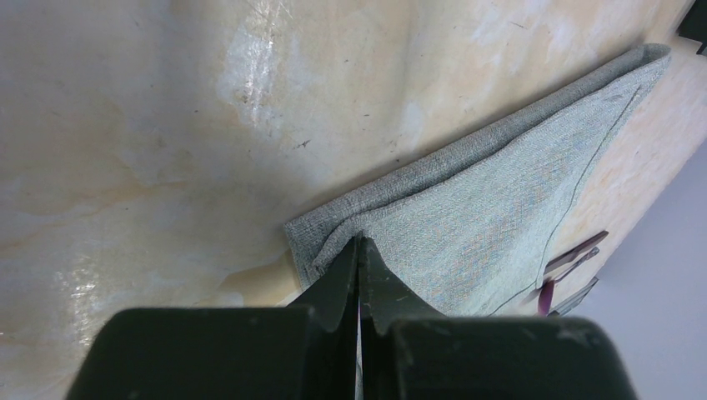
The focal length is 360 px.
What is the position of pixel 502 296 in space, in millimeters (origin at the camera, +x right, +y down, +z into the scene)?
(132, 89, 332)

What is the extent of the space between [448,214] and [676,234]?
2.484ft

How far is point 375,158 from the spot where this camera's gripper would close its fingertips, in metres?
0.039

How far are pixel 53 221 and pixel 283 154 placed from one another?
0.056 meters

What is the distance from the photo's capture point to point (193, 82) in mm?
81

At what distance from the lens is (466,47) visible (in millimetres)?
128

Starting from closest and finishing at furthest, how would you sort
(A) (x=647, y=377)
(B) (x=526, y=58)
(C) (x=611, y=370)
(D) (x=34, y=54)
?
(C) (x=611, y=370) → (D) (x=34, y=54) → (B) (x=526, y=58) → (A) (x=647, y=377)

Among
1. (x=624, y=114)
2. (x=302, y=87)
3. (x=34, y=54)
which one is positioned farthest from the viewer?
(x=624, y=114)

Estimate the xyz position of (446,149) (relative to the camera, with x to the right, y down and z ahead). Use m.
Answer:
(0.037, -0.021, 0.152)

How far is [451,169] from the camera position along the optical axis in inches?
6.22

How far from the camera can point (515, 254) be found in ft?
0.913

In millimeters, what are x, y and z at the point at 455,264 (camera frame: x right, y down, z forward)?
(58, 39, 218)

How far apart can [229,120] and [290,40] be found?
2.5 cm

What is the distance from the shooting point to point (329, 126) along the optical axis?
11.1 centimetres

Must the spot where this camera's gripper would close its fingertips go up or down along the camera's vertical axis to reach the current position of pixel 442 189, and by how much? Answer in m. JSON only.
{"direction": "up", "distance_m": 0.024}

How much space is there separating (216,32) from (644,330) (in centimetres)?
95.6

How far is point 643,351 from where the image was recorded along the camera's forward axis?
0.742 meters

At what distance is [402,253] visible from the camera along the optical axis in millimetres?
170

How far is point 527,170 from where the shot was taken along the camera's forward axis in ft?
0.658

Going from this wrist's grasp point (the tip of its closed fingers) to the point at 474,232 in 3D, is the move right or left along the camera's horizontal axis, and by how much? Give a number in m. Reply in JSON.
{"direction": "right", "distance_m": 0.066}

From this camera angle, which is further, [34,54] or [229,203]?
[229,203]

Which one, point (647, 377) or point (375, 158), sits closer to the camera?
point (375, 158)

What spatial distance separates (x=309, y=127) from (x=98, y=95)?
52 millimetres

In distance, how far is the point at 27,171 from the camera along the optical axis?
72 millimetres

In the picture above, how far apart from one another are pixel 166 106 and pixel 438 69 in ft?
0.289

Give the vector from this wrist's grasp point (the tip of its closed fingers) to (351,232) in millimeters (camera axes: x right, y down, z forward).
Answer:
(-3, -7, -12)

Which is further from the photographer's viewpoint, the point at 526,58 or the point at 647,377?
the point at 647,377
